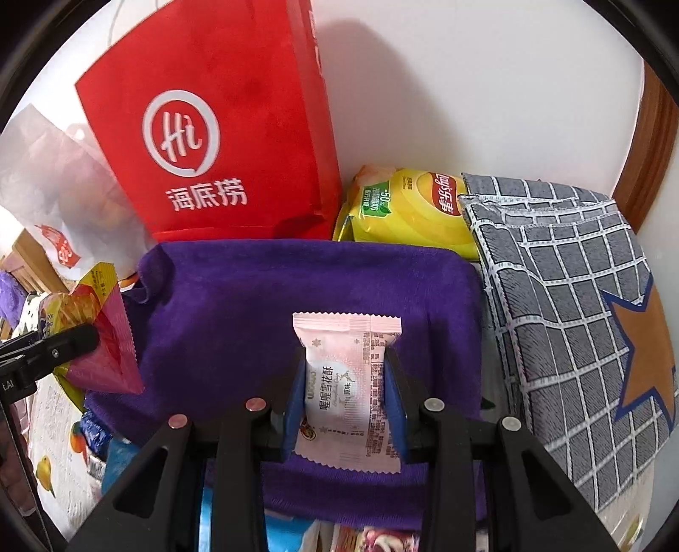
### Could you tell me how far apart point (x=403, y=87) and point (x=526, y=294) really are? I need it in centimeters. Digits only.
23.6

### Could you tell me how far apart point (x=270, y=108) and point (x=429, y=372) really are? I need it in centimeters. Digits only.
21.5

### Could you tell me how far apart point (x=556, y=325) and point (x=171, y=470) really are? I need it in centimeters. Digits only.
24.5

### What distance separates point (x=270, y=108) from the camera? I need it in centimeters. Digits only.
13.9

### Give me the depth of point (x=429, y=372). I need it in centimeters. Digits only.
17.7

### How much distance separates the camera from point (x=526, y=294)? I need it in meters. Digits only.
0.150

